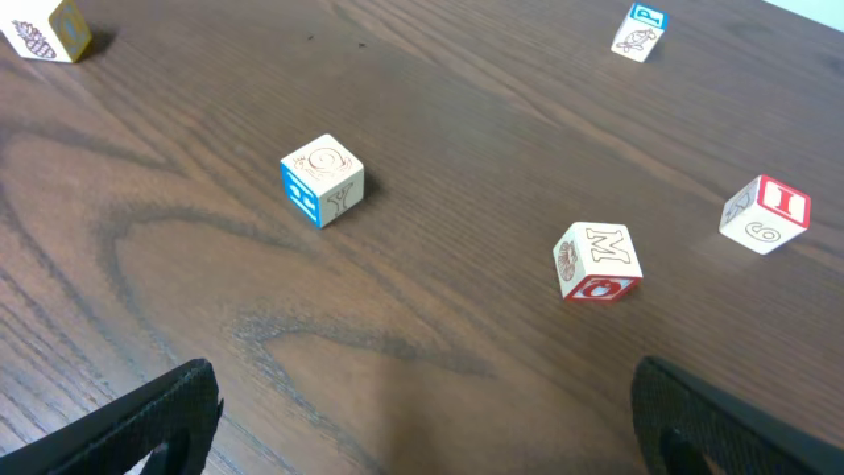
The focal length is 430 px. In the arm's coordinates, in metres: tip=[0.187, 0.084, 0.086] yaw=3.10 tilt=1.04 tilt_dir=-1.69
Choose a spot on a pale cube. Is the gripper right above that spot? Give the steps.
Pale cube: at (321, 169)
Going straight down, the gripper lands at: (388, 454)
Gap right in the picture ~ -0.041 m
Gap up in the picture ~ 0.121 m
Picture right, in the arm's axes = (cos(yaw), sin(yaw)) = (cos(3.10), sin(3.10)) = (-0.999, 0.042)
Picture up, in the arm's axes = (-sin(yaw), cos(yaw)) = (-0.042, -0.999)
Move = gap right * picture right + gap up * picture up = -0.041 * (-0.999, 0.042) + 0.121 * (-0.042, -0.999) = (0.036, -0.123) m
New position = tip + move = (0.187, 0.084) + (0.036, -0.123) = (0.223, -0.039) m
Length of the move = sqrt(0.036**2 + (-0.123)**2) = 0.128 m
Lined up (within 0.02 m)? 0.128 >= 0.02, so no
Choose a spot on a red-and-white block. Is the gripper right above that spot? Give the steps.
Red-and-white block: at (599, 271)
Going straight down, the gripper lands at: (388, 454)
Gap right in the picture ~ 0.094 m
Gap up in the picture ~ 0.076 m
Picture right, in the arm's axes = (cos(yaw), sin(yaw)) = (cos(3.10), sin(3.10)) = (-0.999, 0.042)
Picture up, in the arm's axes = (-sin(yaw), cos(yaw)) = (-0.042, -0.999)
Move = gap right * picture right + gap up * picture up = 0.094 * (-0.999, 0.042) + 0.076 * (-0.042, -0.999) = (-0.097, -0.072) m
New position = tip + move = (0.187, 0.084) + (-0.097, -0.072) = (0.090, 0.012) m
Length of the move = sqrt((-0.097)**2 + (-0.072)**2) = 0.121 m
Lined up (within 0.02 m)? 0.121 >= 0.02, so no
